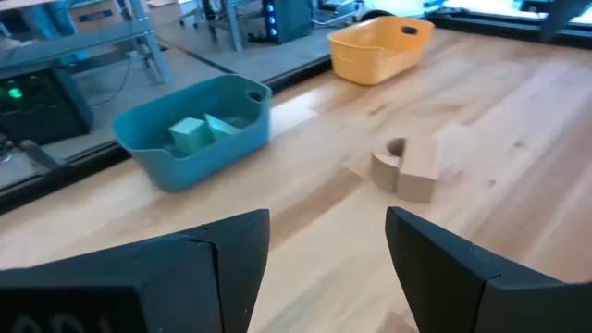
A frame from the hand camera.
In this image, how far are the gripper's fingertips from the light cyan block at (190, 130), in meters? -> 0.266 m
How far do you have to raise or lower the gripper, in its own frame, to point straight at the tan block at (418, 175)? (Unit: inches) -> 1.3 in down
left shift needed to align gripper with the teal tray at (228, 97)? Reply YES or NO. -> YES
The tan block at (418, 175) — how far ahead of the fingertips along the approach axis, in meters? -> 0.134 m
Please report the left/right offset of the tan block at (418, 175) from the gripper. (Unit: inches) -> 3.5 in right
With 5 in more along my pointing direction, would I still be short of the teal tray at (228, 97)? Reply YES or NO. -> YES
